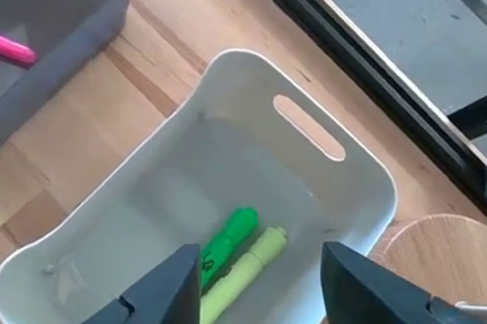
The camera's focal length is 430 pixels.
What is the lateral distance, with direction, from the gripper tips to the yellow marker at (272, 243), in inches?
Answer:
Right by 0.8 inches
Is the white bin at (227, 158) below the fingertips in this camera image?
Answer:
No
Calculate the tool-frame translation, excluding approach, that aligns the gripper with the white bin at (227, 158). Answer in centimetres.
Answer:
Left by 1.0 centimetres / down by 3.4 centimetres
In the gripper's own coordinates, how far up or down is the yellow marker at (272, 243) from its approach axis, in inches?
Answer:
Down by 3.3 inches
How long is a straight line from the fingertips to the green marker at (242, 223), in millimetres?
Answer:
About 181 millimetres
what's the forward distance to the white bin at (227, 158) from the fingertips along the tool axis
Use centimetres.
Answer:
About 20.4 centimetres
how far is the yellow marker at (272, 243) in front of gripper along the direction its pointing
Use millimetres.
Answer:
About 163 millimetres
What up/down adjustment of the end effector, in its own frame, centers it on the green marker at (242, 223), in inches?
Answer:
Down by 2.7 inches
